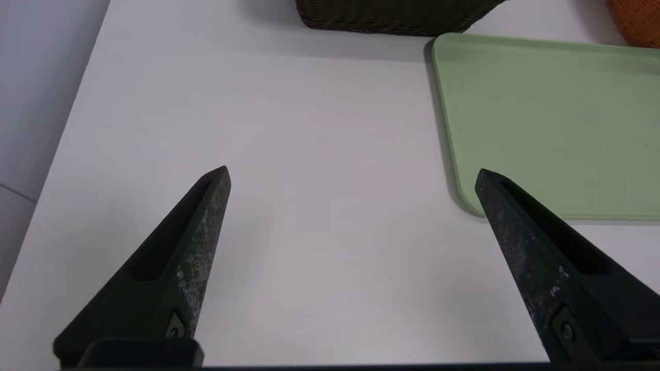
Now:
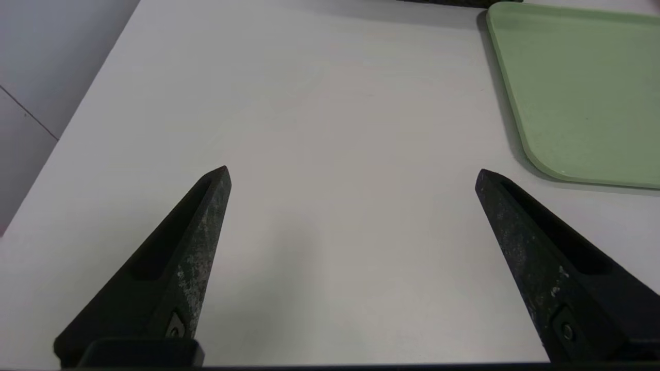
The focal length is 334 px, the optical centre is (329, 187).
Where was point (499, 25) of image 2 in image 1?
[443, 58]
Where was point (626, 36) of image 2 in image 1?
[554, 63]
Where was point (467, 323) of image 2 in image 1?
[405, 348]
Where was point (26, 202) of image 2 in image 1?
[19, 275]
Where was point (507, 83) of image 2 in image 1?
[447, 121]
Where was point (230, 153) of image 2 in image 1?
hidden
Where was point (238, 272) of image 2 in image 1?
[217, 322]
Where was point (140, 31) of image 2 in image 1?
[102, 83]
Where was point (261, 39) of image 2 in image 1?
[221, 85]
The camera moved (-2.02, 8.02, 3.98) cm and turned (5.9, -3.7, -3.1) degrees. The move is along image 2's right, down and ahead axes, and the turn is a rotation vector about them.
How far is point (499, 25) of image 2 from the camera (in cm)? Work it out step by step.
Match in image 1: (443, 58)
Lens distortion: small
Corrected for the turn = (443, 58) rotated by (-5.9, 3.7, 3.1) degrees = (469, 100)
Disparity in y = 100 − 25 = 75 px
Pixels from centre = 100 − 187 = -87 px
Depth = (focal length × move down − pixels from centre × move ahead) ÷ disparity = (334 × 8.02 − (-87) × 3.98) ÷ 75 = (2678.68 − (-346.26)) ÷ 75 = 3024.94 ÷ 75 = 40.3 cm
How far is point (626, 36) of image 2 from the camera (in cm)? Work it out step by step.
Match in image 1: (554, 63)
Lens distortion: small
Corrected for the turn = (554, 63) rotated by (-5.9, 3.7, 3.1) degrees = (585, 109)
Disparity in y = 109 − 36 = 73 px
Pixels from centre = 109 − 187 = -78 px
Depth = (focal length × move down − pixels from centre × move ahead) ÷ disparity = (334 × 8.02 − (-78) × 3.98) ÷ 73 = (2678.68 − (-310.44)) ÷ 73 = 2989.12 ÷ 73 = 40.9 cm
